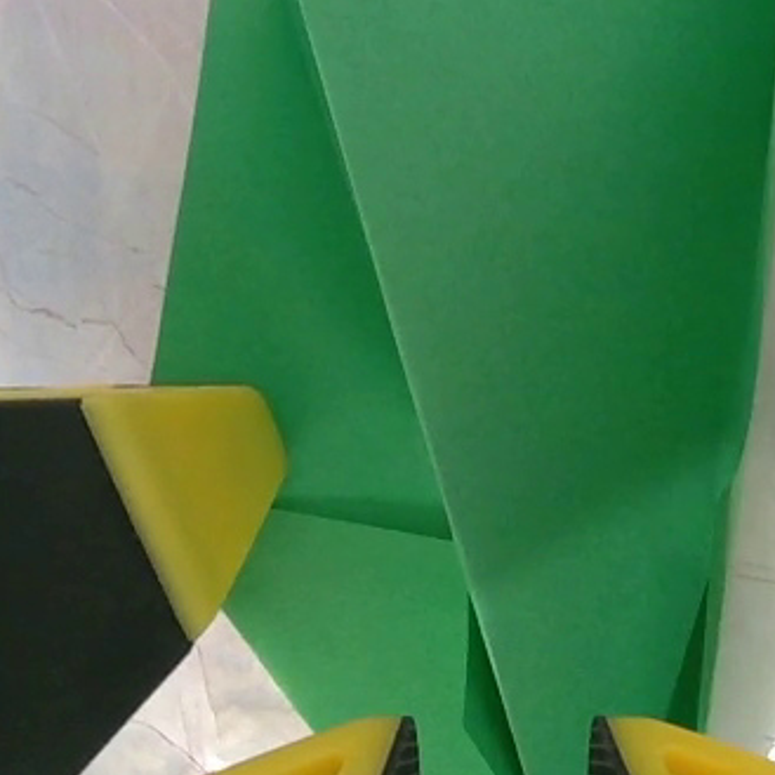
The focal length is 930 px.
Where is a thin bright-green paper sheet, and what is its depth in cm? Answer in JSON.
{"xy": [481, 199], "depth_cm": 13.7}
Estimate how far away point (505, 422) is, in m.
0.137
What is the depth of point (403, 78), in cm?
14.2
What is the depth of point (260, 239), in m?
0.155
